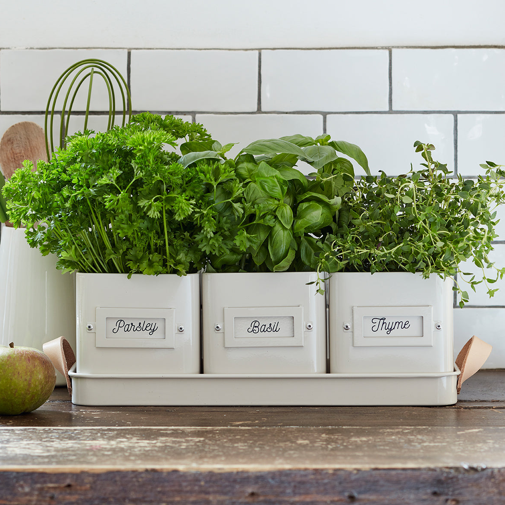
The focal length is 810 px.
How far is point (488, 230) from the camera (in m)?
0.749
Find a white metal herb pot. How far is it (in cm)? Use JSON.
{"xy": [138, 324], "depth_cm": 77.3}
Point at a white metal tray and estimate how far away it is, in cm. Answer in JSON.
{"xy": [264, 389], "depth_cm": 77.4}
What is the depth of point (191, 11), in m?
0.982
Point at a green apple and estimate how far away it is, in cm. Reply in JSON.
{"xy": [13, 378], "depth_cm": 72.9}
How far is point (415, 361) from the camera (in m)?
0.773
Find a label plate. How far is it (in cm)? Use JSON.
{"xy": [393, 326], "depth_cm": 77.2}
